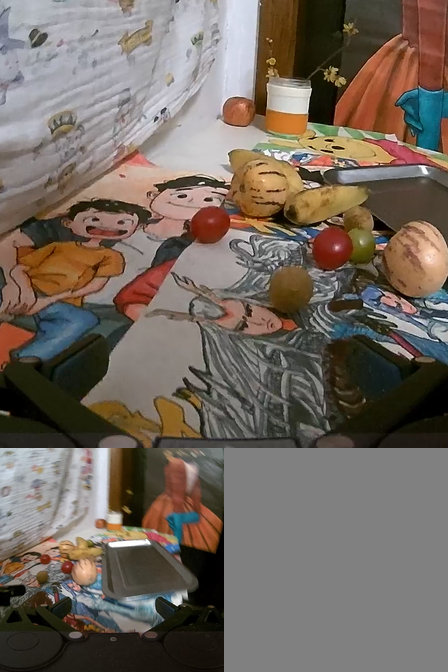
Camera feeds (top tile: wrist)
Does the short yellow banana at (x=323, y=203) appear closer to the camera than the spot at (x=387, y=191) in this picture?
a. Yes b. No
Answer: a. Yes
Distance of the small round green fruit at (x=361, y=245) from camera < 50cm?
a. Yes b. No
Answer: a. Yes
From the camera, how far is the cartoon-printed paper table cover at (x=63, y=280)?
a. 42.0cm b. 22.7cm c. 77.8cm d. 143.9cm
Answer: b. 22.7cm
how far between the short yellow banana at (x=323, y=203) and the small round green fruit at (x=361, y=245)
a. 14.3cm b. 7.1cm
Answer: b. 7.1cm
